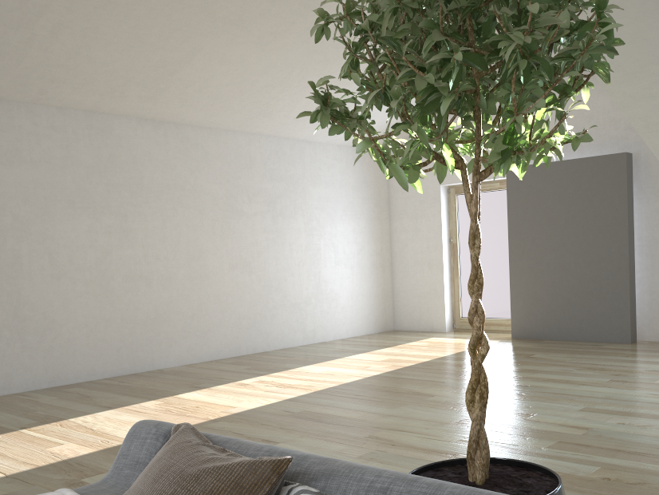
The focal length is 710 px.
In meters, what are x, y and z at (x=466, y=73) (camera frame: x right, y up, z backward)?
(0.32, 0.40, -1.65)

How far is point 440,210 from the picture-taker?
33.9 ft

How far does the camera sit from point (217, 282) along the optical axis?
864cm

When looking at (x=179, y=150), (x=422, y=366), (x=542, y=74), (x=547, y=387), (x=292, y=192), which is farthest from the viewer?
(x=292, y=192)

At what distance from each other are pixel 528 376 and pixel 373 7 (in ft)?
16.9

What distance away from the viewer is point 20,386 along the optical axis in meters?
6.97

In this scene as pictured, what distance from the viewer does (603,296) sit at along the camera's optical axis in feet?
27.1

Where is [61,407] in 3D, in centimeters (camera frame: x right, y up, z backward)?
(-224, -135, -608)

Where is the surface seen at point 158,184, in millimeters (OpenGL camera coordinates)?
(-1896, 697, -8160)

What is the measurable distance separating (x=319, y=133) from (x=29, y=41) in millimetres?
4117

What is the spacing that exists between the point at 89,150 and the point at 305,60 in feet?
8.04

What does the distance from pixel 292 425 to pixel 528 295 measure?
4989 millimetres

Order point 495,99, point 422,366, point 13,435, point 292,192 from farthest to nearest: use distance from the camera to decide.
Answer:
1. point 292,192
2. point 422,366
3. point 13,435
4. point 495,99

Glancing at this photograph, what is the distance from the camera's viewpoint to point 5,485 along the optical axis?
3.92m

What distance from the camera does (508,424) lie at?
14.9 feet

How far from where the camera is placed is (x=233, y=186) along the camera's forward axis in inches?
350

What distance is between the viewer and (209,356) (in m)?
8.51

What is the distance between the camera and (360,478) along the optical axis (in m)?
1.48

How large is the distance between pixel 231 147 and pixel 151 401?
3.77m

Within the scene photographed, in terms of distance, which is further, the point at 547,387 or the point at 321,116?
the point at 547,387

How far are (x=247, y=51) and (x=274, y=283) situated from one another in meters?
3.05

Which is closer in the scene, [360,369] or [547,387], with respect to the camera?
[547,387]

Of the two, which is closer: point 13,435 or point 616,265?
point 13,435
